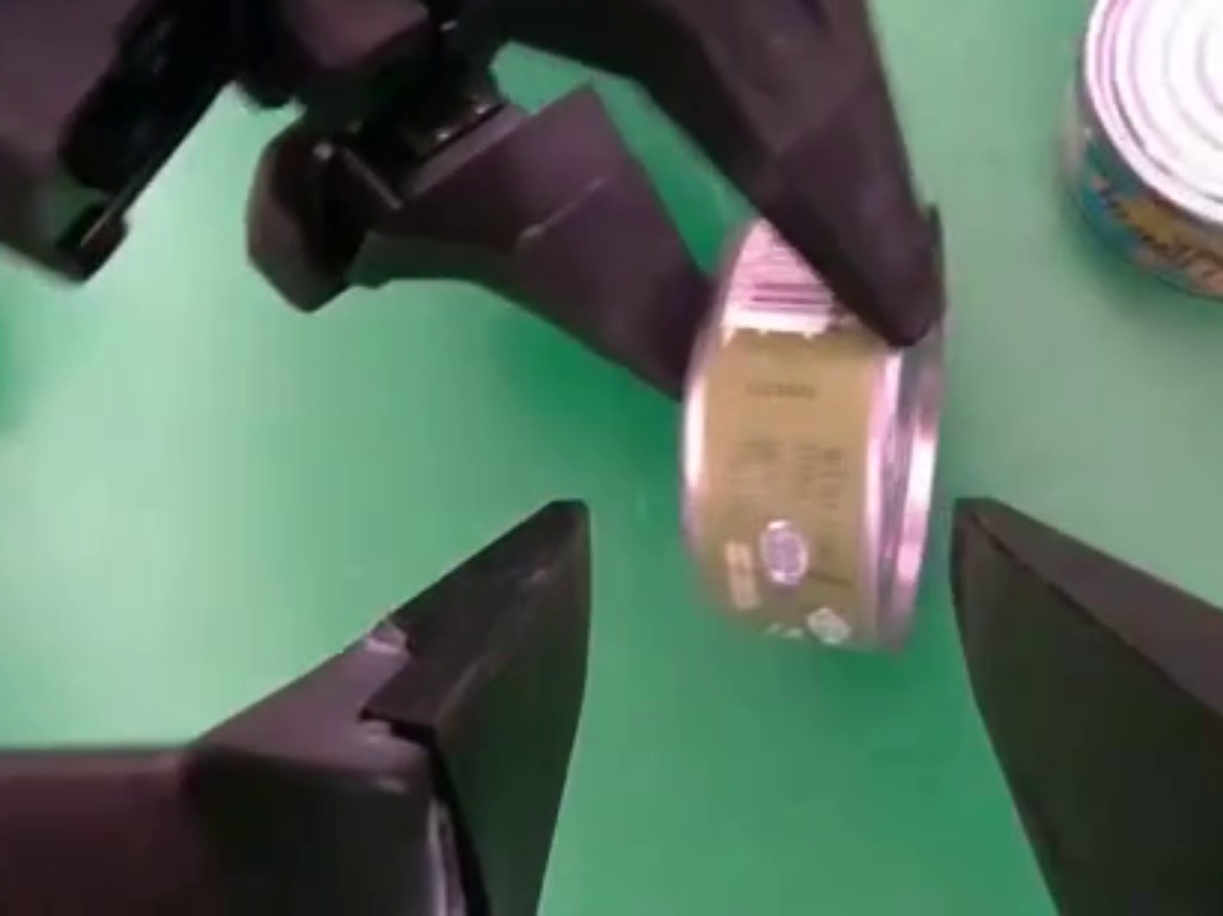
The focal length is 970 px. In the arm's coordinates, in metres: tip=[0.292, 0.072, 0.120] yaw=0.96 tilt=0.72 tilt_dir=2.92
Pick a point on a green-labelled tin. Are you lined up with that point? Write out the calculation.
Green-labelled tin: at (812, 455)
Going straight down, the gripper lands at: (836, 578)
Offset right in the image ≈ -0.001 m
Offset up in the image ≈ 0.017 m
Image right, in the arm's axes = (cos(yaw), sin(yaw)) = (cos(0.96), sin(0.96)) = (0.574, 0.819)
Image up, in the arm's axes = (-sin(yaw), cos(yaw)) = (-0.819, 0.574)
Move = offset right × image right + offset up × image up = -0.001 × (0.574, 0.819) + 0.017 × (-0.819, 0.574) = (-0.014, 0.009) m
Goal = tip + move = (0.292, 0.072) + (-0.014, 0.009) = (0.278, 0.081) m
Distance to move = √((-0.014)² + 0.009²) = 0.017 m
Lined up (within 0.02 m)? 0.017 < 0.02, so yes
